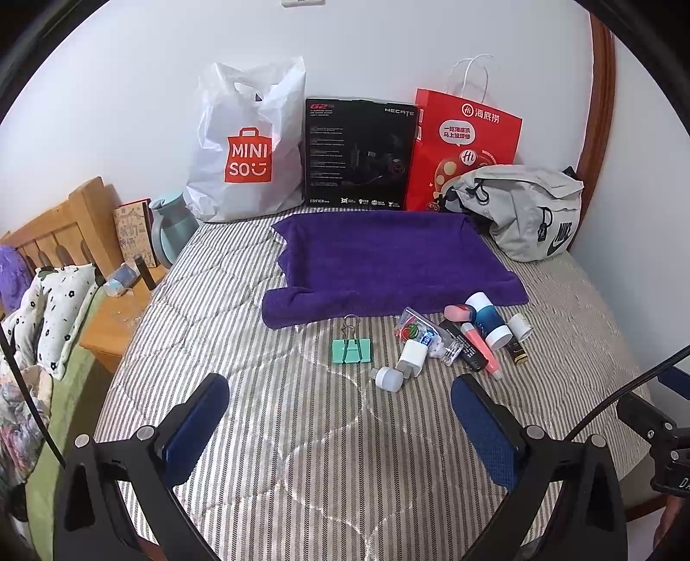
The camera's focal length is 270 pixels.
The depth of the blue-and-white bottle at pixel column 487, row 319 is 30 centimeters.
Looking at the wooden nightstand at pixel column 117, row 315 and the red paper bag at pixel column 466, row 147, what sits nearer the lens is the red paper bag.
A straight line from the purple towel at pixel column 388, row 263 to the white Miniso bag at pixel column 248, row 147 would be 31 centimeters long.
The distance of the wooden nightstand at pixel column 117, row 315 from the pink tube at pixel column 479, row 345 is about 80 centimeters.
